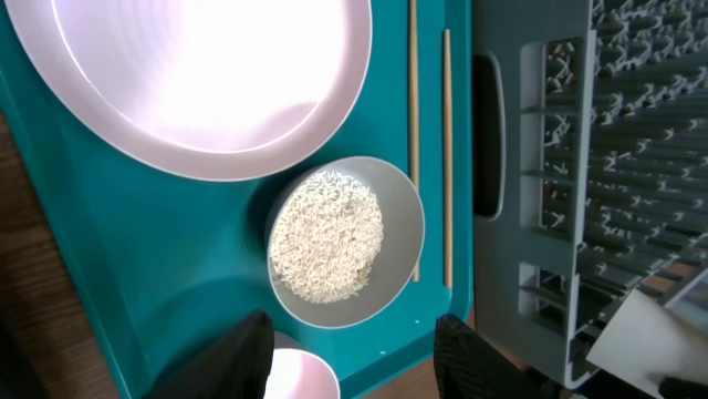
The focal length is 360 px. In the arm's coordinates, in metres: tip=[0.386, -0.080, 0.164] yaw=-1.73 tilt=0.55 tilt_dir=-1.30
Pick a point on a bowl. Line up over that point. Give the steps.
Bowl: pixel (343, 314)
Going straight down, the gripper lands at: (229, 197)
Error right in the picture ≈ 0.068 m
Error up in the picture ≈ -0.086 m
Picture right, in the arm's axes = (cos(yaw), sin(yaw)) = (cos(-1.73), sin(-1.73)) = (-0.159, -0.987)
Picture up, in the arm's axes = (-sin(yaw), cos(yaw)) = (0.987, -0.159)
Move = error right * picture right + error up * picture up = 0.068 * (-0.159, -0.987) + (-0.086) * (0.987, -0.159) = (-0.096, -0.053) m
Goal = tip + move = (0.386, -0.080) + (-0.096, -0.053) = (0.290, -0.133) m
Length of the move = sqrt((-0.096)^2 + (-0.053)^2) = 0.110 m
Already lined up (within 0.02 m)? 0.110 >= 0.02, so no
